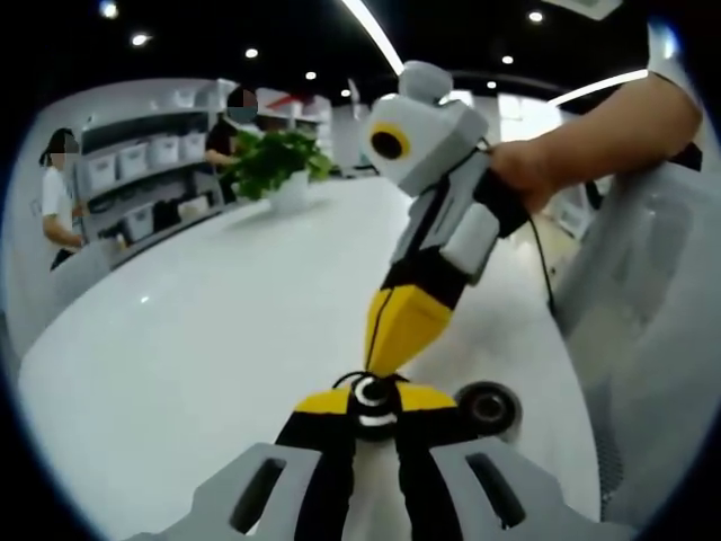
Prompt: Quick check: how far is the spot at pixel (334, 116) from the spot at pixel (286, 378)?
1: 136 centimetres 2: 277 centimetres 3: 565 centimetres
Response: 3

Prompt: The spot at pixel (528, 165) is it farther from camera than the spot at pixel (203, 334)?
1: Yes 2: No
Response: 2

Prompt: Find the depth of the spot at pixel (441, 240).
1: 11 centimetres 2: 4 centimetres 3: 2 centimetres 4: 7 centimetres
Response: 1

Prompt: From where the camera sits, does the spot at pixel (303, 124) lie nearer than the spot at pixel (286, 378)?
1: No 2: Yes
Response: 1

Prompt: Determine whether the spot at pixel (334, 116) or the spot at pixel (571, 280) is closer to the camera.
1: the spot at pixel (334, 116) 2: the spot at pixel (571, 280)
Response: 2

